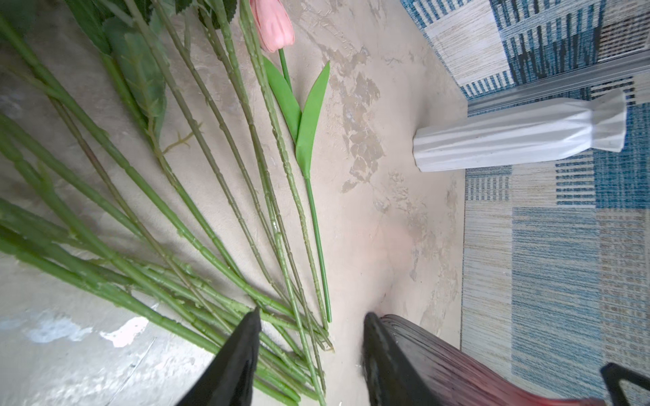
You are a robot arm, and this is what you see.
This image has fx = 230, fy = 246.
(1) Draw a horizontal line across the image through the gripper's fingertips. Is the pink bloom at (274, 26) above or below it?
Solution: Above.
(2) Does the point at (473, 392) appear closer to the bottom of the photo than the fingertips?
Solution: Yes.
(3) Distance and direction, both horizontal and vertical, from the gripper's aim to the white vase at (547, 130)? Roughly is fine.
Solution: Right: 309mm and up: 26mm.
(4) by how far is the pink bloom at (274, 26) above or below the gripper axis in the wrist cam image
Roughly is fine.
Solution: Up: 122mm.
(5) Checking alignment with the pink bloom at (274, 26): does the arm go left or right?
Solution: Left.
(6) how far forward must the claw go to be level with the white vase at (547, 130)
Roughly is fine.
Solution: 244mm.
